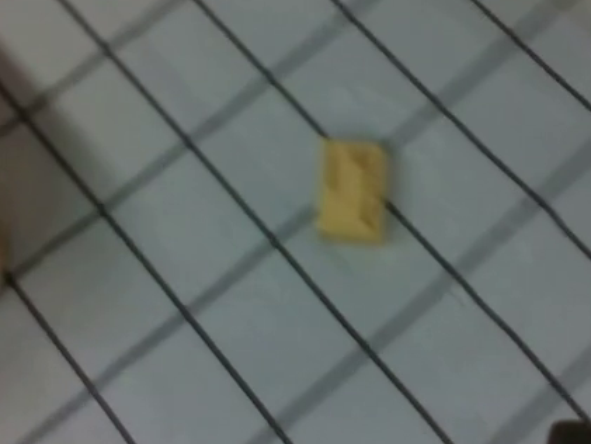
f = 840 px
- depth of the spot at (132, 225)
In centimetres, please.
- approximately 31.2 centimetres
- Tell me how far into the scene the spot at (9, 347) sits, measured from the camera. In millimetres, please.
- approximately 299 millimetres
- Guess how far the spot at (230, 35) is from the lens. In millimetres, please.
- approximately 335 millimetres
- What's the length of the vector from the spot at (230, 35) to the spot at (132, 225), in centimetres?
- approximately 8.5 centimetres
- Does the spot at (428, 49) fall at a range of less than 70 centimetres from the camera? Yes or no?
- yes
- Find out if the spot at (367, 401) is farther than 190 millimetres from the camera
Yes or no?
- yes
